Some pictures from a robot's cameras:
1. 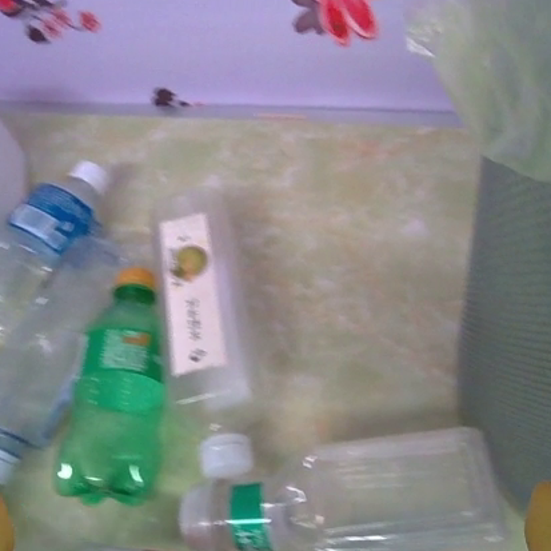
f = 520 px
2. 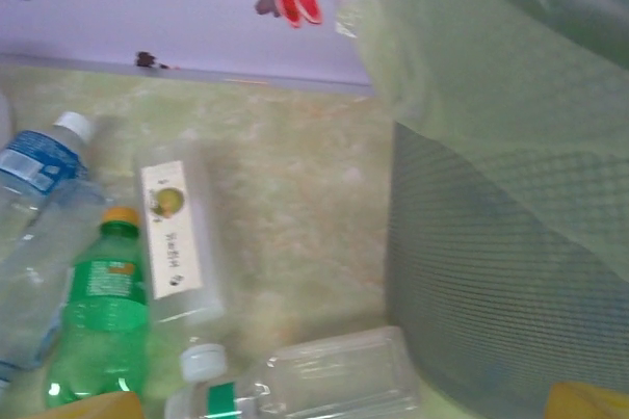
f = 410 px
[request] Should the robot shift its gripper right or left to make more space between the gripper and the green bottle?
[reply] Right.
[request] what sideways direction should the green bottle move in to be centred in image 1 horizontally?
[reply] Right.
